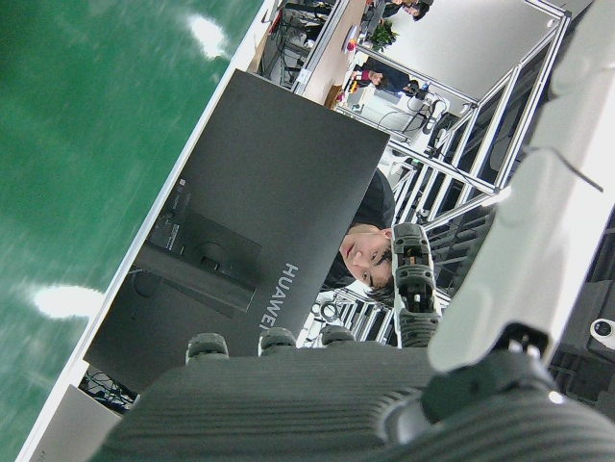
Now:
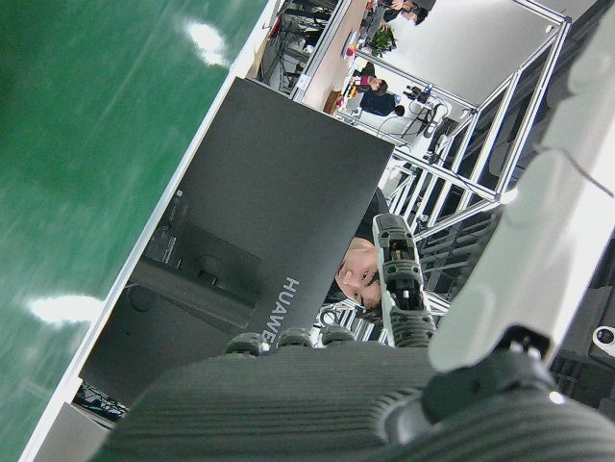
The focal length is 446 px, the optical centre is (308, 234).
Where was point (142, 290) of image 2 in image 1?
[146, 275]
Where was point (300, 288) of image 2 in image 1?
[299, 273]
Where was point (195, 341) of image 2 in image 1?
[198, 325]
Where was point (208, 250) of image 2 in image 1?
[210, 237]
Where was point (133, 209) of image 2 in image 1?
[144, 185]
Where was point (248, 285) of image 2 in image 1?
[249, 271]
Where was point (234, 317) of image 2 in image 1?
[236, 300]
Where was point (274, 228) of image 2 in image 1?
[274, 216]
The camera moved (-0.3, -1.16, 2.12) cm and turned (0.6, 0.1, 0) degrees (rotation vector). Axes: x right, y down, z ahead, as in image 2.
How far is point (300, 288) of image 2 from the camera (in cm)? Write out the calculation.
Same point in image 1: (299, 273)
Lens distortion: small
Without the rotation = (299, 273) rotated by (-0.6, -0.1, 0) degrees = (298, 278)
Shift in y = 278 − 288 = -10 px
Pixels from centre = 278 − 234 = 44 px
Depth = (focal length × move down − pixels from centre × move ahead) ÷ shift = (446 × (-1.16) − 44 × 2.12) ÷ (-10) = (-517.36 − 93.28) ÷ (-10) = -610.64 ÷ (-10) = 61.1 cm
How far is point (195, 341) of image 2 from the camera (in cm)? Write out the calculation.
Same point in image 1: (198, 325)
Lens distortion: small
Without the rotation = (198, 325) rotated by (-0.6, -0.1, 0) degrees = (197, 330)
Shift in y = 330 − 341 = -11 px
Pixels from centre = 330 − 234 = 96 px
Depth = (focal length × move down − pixels from centre × move ahead) ÷ shift = (446 × (-1.16) − 96 × 2.12) ÷ (-11) = (-517.36 − 203.52) ÷ (-11) = -720.88 ÷ (-11) = 65.5 cm
